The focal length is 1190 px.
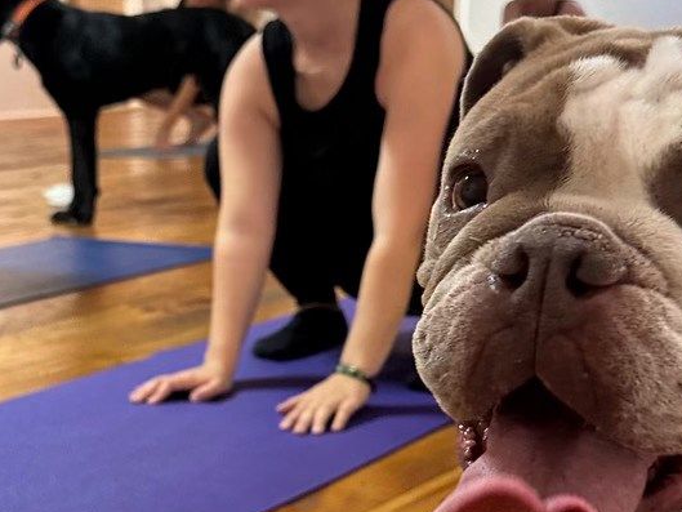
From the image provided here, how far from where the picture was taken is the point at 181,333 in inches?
90.4

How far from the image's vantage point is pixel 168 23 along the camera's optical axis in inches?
173

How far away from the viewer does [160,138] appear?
6227mm

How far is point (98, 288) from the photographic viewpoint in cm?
272

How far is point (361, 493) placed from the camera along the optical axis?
1.48 metres

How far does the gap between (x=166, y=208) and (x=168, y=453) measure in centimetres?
249

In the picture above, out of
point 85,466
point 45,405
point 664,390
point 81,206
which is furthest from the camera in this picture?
point 81,206

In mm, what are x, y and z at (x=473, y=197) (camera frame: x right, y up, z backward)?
(103, 45, -946)

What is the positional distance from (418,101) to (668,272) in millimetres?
1059

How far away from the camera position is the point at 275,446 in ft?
5.36

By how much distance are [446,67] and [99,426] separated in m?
0.75

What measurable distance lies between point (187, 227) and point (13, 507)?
221 cm

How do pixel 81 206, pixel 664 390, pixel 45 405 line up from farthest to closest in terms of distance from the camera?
pixel 81 206
pixel 45 405
pixel 664 390

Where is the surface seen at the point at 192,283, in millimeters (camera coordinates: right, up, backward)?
(-345, -63, -2754)

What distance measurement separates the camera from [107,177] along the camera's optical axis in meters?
5.02

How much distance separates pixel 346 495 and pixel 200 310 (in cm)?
109

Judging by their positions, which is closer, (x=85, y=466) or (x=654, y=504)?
(x=654, y=504)

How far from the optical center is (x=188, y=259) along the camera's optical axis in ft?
9.89

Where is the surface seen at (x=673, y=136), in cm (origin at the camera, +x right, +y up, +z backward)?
(22, 8, -83)

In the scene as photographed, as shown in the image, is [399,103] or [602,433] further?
[399,103]

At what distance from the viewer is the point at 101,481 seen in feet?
4.87

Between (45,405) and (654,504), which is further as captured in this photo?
(45,405)

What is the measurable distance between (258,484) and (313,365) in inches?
23.3
